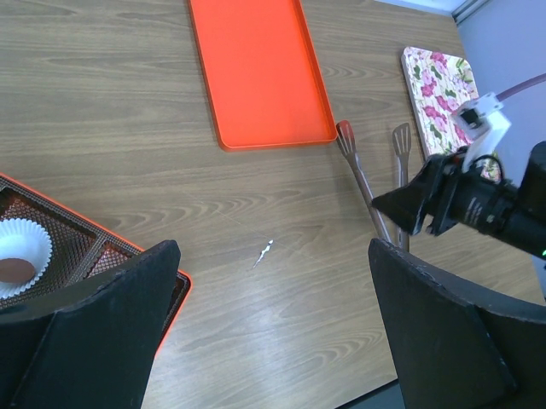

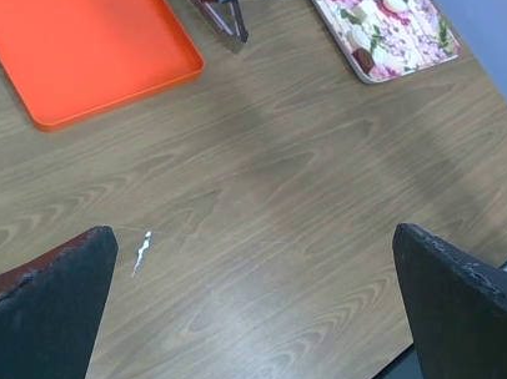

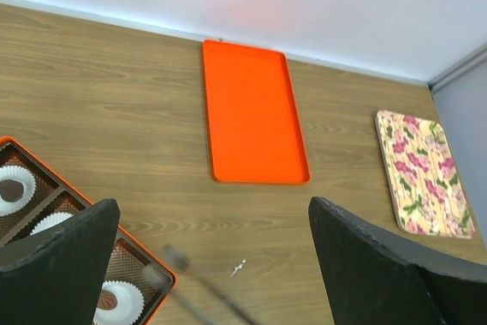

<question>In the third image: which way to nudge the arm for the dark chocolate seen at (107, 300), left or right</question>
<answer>Left</answer>
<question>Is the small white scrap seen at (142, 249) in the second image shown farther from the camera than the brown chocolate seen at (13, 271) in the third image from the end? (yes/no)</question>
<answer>Yes</answer>
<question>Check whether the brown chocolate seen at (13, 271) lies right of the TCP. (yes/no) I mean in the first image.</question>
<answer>No</answer>
